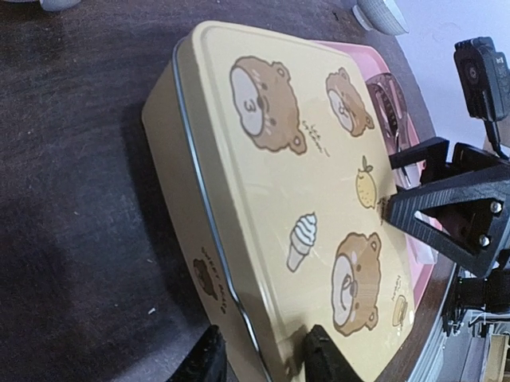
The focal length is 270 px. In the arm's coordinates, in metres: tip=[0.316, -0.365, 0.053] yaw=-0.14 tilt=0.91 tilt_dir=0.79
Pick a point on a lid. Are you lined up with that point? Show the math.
Lid: pixel (289, 113)
Where the gripper would land if lowered straight down: (264, 337)
Gap right in the image ≈ -0.003 m
Gap up in the image ≈ 0.084 m
Image right, in the arm's axes = (cos(yaw), sin(yaw)) = (cos(-0.14), sin(-0.14)) = (0.990, -0.140)
Image up, in the arm's axes = (-sin(yaw), cos(yaw)) = (0.140, 0.990)
Move = gap right × image right + gap up × image up = -0.003 × (0.990, -0.140) + 0.084 × (0.140, 0.990) = (0.009, 0.084) m
New position = tip + move = (0.316, -0.365) + (0.009, 0.084) = (0.325, -0.281) m
Length of the move = √(0.009² + 0.084²) = 0.084 m
Lined up (within 0.02 m)? 0.084 ≥ 0.02, so no
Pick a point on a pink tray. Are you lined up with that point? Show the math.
Pink tray: pixel (369, 60)
Where the gripper would land if lowered straight down: (264, 337)
Gap right in the image ≈ 0.202 m
Gap up in the image ≈ 0.289 m
Image right, in the arm's axes = (cos(yaw), sin(yaw)) = (cos(-0.14), sin(-0.14)) = (0.990, -0.140)
Image up, in the arm's axes = (-sin(yaw), cos(yaw)) = (0.140, 0.990)
Move = gap right × image right + gap up × image up = 0.202 × (0.990, -0.140) + 0.289 × (0.140, 0.990) = (0.240, 0.258) m
New position = tip + move = (0.316, -0.365) + (0.240, 0.258) = (0.556, -0.107) m
Length of the move = √(0.240² + 0.258²) = 0.352 m
Lined up (within 0.02 m)? 0.352 ≥ 0.02, so no
